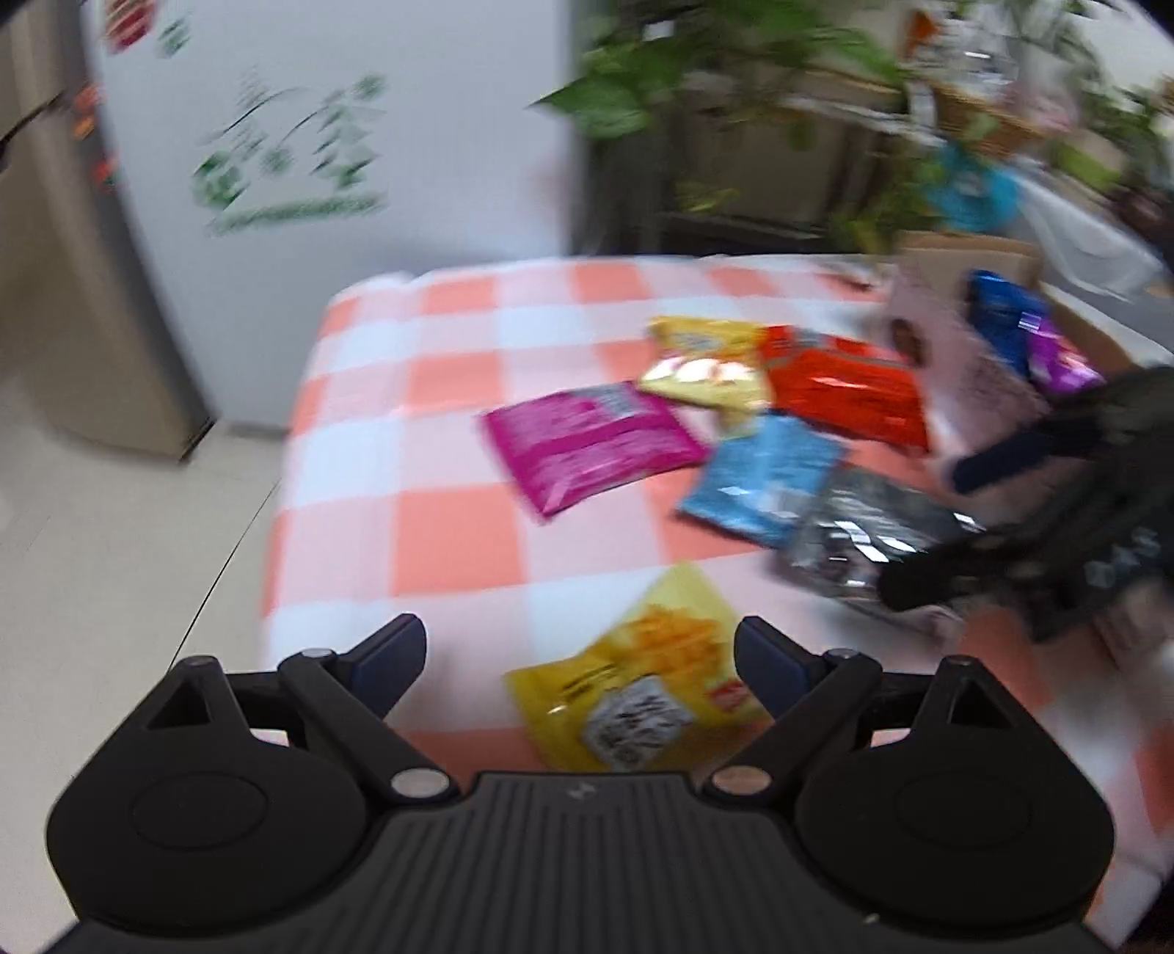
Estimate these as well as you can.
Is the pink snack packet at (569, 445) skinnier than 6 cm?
Nope

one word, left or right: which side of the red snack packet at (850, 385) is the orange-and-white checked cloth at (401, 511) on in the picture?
Left

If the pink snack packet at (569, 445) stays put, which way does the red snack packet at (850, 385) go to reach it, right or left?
Left

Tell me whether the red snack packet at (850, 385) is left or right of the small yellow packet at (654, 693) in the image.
Right

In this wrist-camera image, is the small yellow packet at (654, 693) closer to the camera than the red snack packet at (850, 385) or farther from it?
Closer

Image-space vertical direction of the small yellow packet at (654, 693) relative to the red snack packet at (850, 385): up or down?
Down

